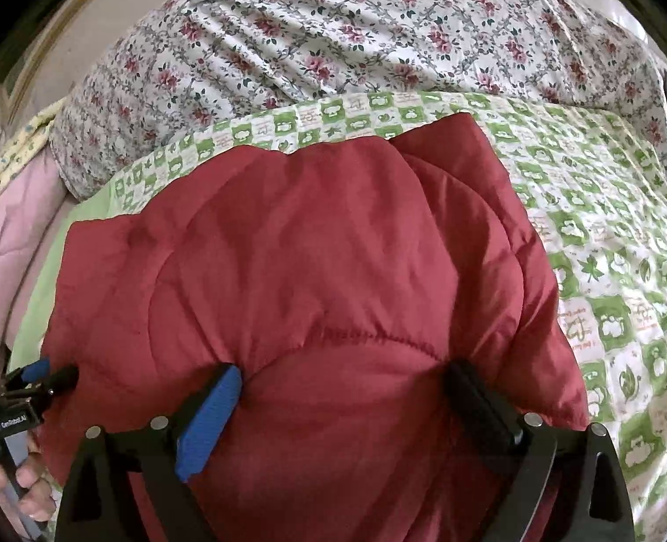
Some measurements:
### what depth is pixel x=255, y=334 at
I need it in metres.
0.11m

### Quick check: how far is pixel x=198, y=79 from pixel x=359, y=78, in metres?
0.29m

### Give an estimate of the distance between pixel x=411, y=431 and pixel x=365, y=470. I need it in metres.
0.02m

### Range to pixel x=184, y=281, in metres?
0.12m

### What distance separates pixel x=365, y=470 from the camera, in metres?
0.08m

